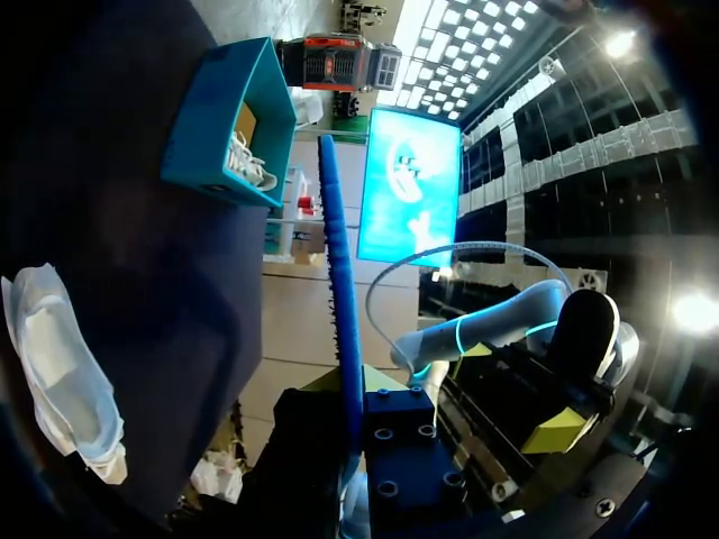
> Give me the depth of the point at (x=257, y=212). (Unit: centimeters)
Roughly 80.9 cm
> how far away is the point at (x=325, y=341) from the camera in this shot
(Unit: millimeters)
Roughly 2180 mm
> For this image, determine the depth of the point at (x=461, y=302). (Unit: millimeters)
Roughly 6223 mm
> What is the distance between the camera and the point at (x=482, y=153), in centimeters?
Roughly 525.0 cm
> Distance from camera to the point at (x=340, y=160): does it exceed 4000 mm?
Nope
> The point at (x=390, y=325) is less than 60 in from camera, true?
Nope
